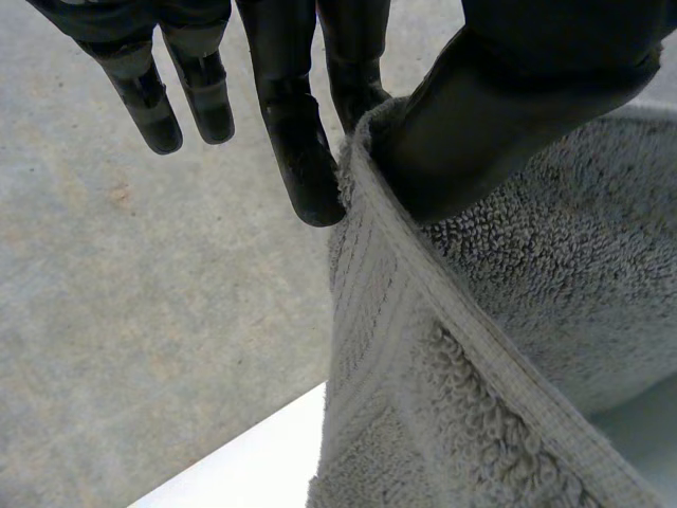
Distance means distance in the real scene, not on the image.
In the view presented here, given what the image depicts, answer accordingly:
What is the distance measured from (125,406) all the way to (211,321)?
169mm

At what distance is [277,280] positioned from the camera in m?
0.684

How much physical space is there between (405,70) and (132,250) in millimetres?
583

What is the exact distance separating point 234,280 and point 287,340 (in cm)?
13.0

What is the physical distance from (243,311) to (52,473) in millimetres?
334

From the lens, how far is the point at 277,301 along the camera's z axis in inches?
26.88

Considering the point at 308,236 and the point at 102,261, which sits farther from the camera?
the point at 308,236

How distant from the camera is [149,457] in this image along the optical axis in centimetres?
60.5

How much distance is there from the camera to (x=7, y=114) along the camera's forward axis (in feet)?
1.865

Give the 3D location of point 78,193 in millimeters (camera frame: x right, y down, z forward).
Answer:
(-375, -93, 592)

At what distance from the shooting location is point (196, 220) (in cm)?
64.5

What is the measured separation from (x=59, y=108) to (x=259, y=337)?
444mm

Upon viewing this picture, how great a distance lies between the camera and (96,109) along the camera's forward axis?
60.6 centimetres

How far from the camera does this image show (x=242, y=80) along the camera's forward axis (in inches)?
26.90

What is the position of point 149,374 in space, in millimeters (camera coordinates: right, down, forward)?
(-281, 173, 611)

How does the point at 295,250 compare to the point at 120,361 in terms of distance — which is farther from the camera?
the point at 295,250

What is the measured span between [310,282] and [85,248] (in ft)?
1.114

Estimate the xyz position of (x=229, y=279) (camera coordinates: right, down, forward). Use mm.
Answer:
(-175, 35, 658)

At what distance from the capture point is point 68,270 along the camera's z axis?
0.582 m

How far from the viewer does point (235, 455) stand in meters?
0.585
